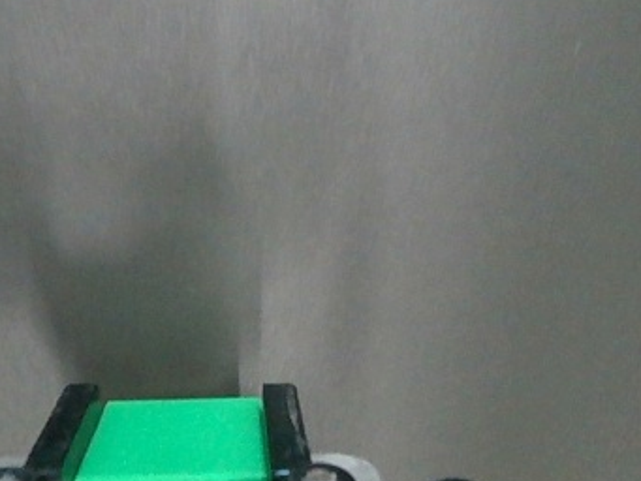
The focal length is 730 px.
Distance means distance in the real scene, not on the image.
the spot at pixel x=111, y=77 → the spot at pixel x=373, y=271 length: 79 mm
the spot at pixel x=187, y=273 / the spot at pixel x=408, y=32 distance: 78 mm
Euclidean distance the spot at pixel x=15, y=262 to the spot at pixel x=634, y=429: 170 mm
